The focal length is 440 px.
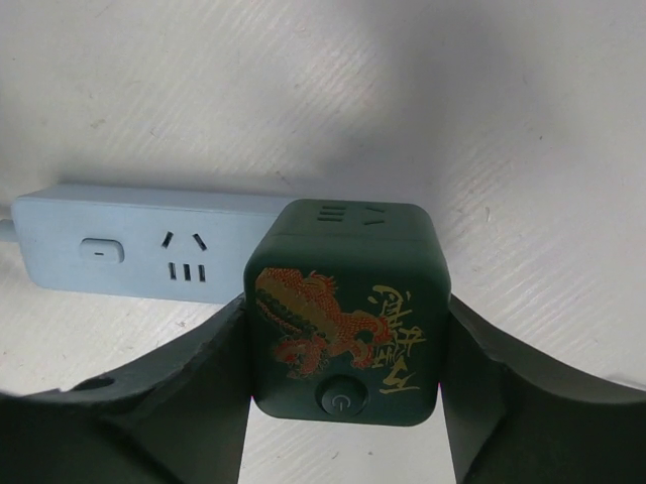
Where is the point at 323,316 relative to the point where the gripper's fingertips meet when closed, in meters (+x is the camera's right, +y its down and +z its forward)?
(-0.008, 0.002, -0.035)

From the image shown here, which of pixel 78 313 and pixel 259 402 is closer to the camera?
pixel 259 402

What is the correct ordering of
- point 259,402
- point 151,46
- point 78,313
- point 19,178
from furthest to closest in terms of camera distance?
point 78,313, point 19,178, point 151,46, point 259,402

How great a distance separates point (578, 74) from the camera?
160mm

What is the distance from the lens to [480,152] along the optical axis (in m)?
0.176

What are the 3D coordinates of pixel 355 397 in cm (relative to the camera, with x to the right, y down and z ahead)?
(0.9, 4.4, 12.1)

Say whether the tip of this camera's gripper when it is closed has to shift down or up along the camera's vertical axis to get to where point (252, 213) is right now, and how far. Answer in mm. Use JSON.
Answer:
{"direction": "up", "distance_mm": 29}

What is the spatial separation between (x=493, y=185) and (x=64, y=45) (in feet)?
0.613

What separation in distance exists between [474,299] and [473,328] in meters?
0.108

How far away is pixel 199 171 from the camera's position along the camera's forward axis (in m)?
0.194

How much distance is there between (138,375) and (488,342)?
69mm

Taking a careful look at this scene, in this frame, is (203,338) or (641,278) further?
(641,278)

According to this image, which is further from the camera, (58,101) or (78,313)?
(78,313)

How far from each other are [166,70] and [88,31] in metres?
0.033

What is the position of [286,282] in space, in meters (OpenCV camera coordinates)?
(-0.009, 0.010, 0.112)

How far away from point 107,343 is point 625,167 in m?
0.265

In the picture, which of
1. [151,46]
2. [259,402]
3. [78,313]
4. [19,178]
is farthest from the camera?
[78,313]

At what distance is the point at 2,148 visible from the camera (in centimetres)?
20.1

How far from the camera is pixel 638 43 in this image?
0.504ft

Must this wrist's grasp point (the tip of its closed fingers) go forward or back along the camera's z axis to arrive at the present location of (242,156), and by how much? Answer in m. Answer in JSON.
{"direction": "forward", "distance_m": 0.040}

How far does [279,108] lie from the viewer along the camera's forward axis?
0.588 feet

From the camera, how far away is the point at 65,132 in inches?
7.66

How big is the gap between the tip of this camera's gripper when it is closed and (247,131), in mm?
84

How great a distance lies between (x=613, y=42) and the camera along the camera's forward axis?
155 millimetres

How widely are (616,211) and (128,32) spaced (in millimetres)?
217

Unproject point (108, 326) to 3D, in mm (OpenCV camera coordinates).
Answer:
(-113, 44, 232)

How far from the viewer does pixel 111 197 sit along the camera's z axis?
0.605ft
